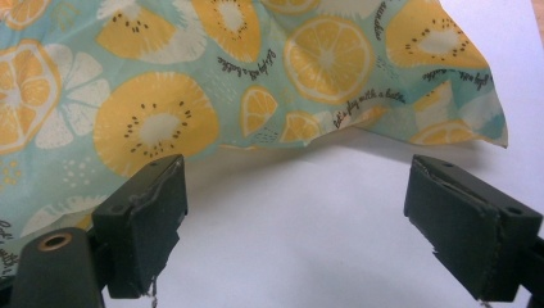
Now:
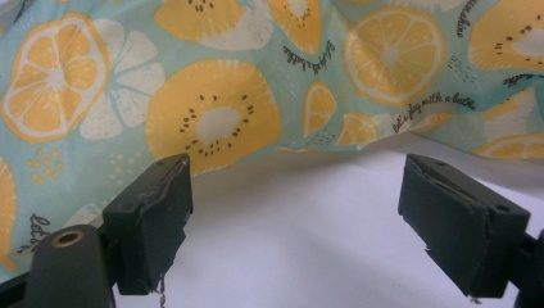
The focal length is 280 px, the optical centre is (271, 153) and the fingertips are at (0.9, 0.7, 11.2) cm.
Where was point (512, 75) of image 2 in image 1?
[429, 70]
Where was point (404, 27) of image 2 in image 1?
[335, 33]
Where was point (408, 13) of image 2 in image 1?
[336, 21]
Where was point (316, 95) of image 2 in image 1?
[253, 98]
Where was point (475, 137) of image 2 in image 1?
[409, 128]
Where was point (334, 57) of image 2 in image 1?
[275, 63]
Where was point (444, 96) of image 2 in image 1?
[378, 92]
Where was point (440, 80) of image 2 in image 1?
[372, 78]
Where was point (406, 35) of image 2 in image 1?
[337, 40]
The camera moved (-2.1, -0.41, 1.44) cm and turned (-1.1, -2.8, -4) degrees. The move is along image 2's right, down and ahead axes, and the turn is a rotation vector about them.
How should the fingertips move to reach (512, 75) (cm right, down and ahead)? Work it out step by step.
Match in image 1: (429, 70)
Lens distortion: small
With the camera's turn undone = (429, 70) rotated by (1.1, 2.8, 4) degrees = (454, 74)
Shift in x = 454 - 512 = -58 px
Pixels from centre = 454 - 271 = 183 px
Depth = (focal length × move right - pixels from centre × move ahead) / shift = (280 × (-2.1) - 183 × 1.44) / (-58) = (-588 - 263.52) / (-58) = -851.52 / (-58) = 14.7 cm
Right of the camera ≈ 12.8 cm
Down from the camera ≈ -4.2 cm
From the fingertips = (right, down, depth) - fingertips = (12.8, -4.2, 14.7) - (0.9, 0.7, 11.2) = (11.9, -4.9, 3.5) cm
If I closed now, would that point be between the fingertips? no
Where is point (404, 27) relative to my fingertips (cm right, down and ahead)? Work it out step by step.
Match in image 1: (335, 33)
Lens distortion: small
With the camera's turn undone = (335, 33) rotated by (1.1, 2.8, 4) degrees = (359, 30)
Shift in x = 359 - 404 = -45 px
Pixels from centre = 359 - 271 = 88 px
Depth = (focal length × move right - pixels from centre × move ahead) / shift = (280 × (-2.1) - 88 × 1.44) / (-45) = (-588 - 126.72) / (-45) = -714.72 / (-45) = 15.9 cm
Right of the camera ≈ 7.7 cm
Down from the camera ≈ -7.2 cm
From the fingertips = (right, down, depth) - fingertips = (7.7, -7.2, 15.9) - (0.9, 0.7, 11.2) = (6.8, -7.9, 4.7) cm
If I closed now, would that point be between the fingertips? no
